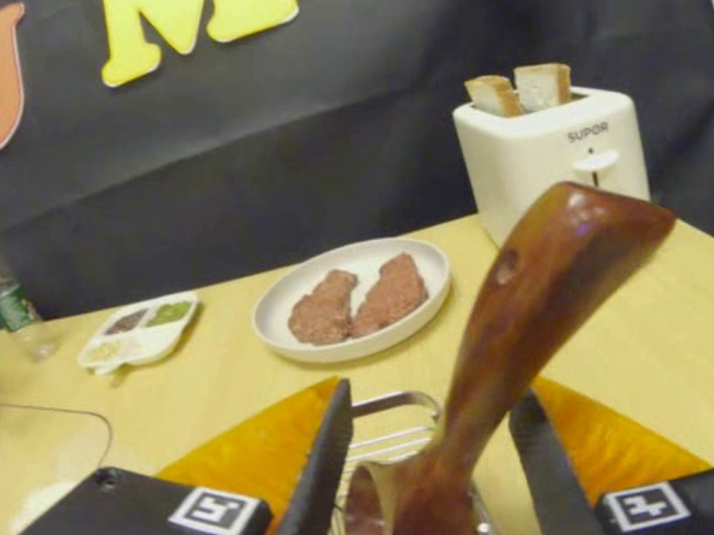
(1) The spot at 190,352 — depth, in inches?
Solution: 18.1 in.
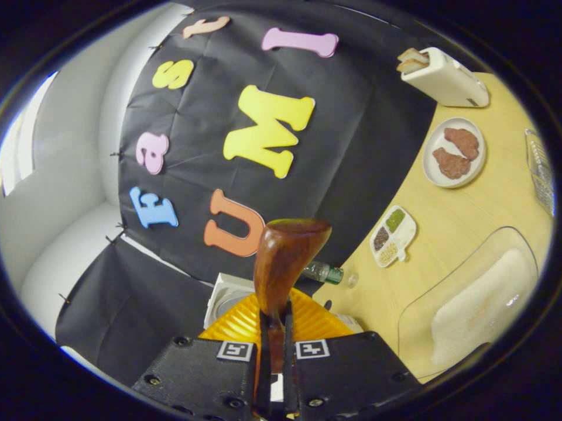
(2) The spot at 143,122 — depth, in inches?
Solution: 26.2 in.
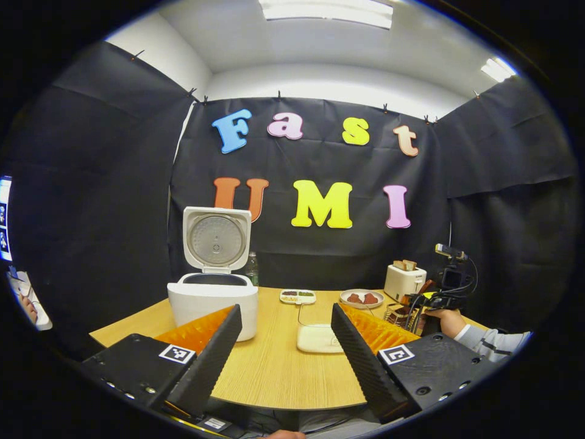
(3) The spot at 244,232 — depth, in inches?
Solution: 25.5 in.
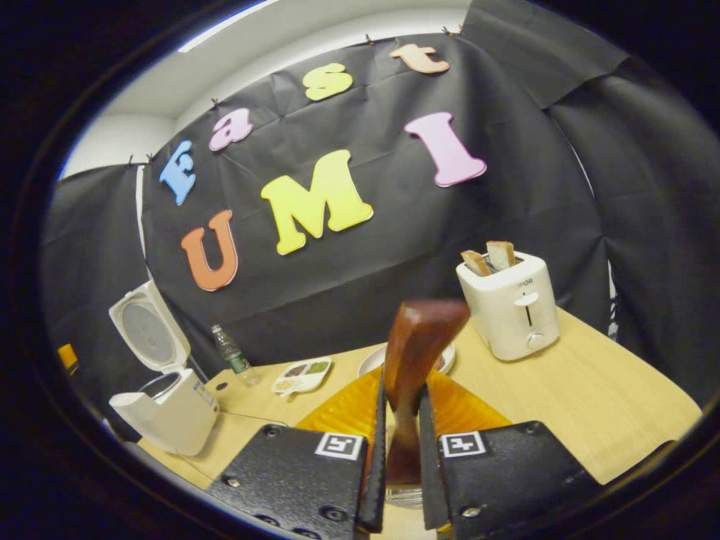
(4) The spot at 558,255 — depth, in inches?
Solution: 21.9 in.
